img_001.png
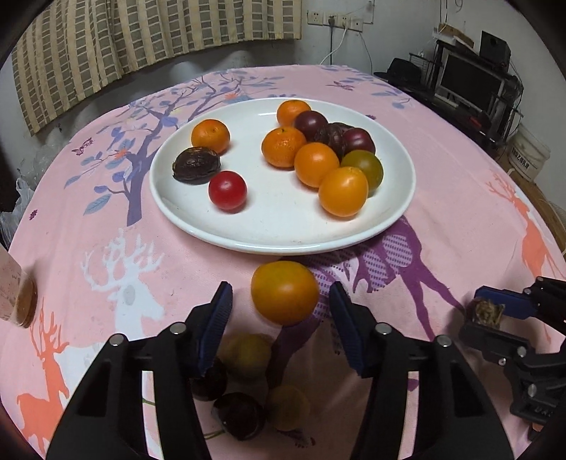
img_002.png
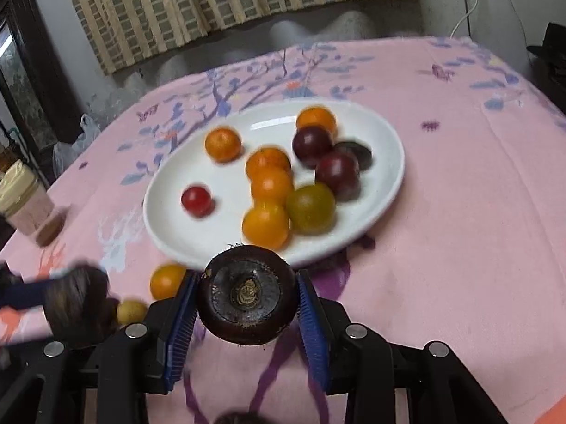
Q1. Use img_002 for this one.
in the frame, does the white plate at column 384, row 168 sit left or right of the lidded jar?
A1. Right

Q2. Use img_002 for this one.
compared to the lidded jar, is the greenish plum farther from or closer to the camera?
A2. Closer

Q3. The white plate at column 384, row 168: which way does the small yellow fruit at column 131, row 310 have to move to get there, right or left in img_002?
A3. Right

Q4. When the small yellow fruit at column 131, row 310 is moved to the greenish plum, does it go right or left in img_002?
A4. Right

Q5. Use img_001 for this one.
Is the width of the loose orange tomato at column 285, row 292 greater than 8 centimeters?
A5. No

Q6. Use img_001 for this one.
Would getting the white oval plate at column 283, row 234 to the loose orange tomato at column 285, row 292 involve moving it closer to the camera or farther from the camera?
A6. Closer

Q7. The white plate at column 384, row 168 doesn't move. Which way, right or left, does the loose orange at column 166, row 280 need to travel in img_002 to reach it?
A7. Right

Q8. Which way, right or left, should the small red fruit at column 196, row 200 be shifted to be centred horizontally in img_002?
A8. Right

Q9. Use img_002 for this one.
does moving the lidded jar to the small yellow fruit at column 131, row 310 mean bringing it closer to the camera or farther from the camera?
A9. Closer

